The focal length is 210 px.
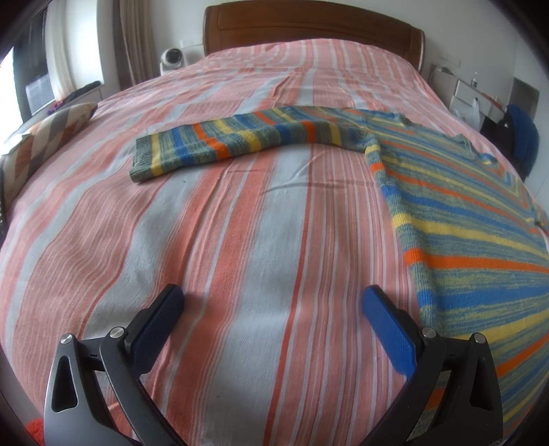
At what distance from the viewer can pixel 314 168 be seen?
17.4 centimetres

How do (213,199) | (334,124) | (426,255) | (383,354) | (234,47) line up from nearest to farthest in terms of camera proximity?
1. (383,354)
2. (426,255)
3. (213,199)
4. (334,124)
5. (234,47)

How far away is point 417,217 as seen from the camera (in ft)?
0.42

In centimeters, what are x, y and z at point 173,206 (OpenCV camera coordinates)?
(-6.9, -1.3, 13.8)

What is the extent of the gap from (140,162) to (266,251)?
15.0 cm

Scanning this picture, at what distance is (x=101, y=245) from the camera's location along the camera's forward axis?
11.0 centimetres

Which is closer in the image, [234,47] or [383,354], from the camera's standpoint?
[383,354]

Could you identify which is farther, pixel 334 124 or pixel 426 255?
pixel 334 124

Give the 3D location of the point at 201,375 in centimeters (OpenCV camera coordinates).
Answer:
(-3.1, 6.7, 7.3)

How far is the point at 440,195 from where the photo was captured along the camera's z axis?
15.0 cm

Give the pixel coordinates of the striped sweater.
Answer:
(480, 247)

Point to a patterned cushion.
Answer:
[45, 144]

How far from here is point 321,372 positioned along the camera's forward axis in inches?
3.01

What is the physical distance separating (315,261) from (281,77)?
54.8 centimetres

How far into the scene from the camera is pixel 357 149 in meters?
0.20

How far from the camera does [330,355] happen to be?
82 millimetres

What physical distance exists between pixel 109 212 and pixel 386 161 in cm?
25.1

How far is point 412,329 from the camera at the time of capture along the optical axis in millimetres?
62

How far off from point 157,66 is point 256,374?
258.7 centimetres
